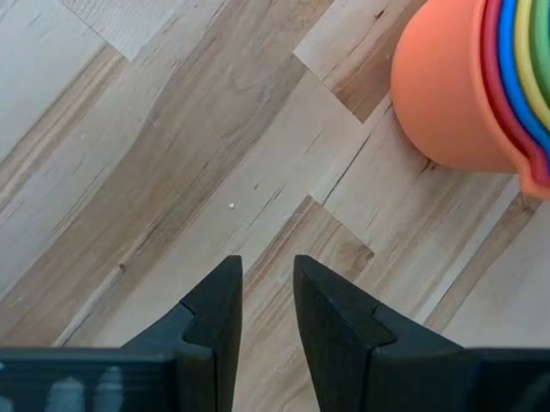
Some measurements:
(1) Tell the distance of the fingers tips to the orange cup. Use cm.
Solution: 8.7 cm
